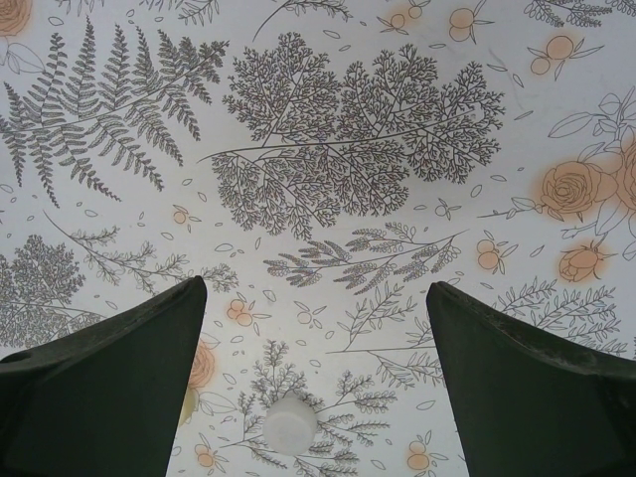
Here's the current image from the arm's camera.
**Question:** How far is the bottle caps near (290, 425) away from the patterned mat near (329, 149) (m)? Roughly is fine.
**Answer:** 0.16 meters

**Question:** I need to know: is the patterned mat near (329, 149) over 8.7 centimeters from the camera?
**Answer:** Yep

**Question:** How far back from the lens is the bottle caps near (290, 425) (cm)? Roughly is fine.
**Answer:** It's 23 centimeters away.

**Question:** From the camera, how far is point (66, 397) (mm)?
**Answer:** Its depth is about 68 millimeters.

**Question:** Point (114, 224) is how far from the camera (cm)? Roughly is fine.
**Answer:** That's 24 centimeters.

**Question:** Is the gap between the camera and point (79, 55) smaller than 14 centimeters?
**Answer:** Nope

